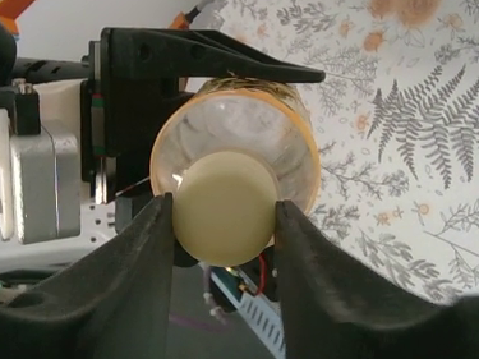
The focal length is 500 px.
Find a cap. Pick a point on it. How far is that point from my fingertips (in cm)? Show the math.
Where the fingertips would meet: at (225, 207), depth ≈ 14.9 cm
Cap: at (226, 206), depth ≈ 14.3 cm
Forward = object depth − fingertip depth = 14.3 − 14.9 = -0.6 cm
Right of the fingertips ≈ 0.0 cm
Down from the fingertips ≈ -0.1 cm
Distance = √(forward² + right² + down²) = √((-0.6)² + 0.0² + (-0.1)²) = 0.6 cm
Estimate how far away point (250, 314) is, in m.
0.583
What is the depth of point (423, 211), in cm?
42.3
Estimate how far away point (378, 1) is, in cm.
49.8
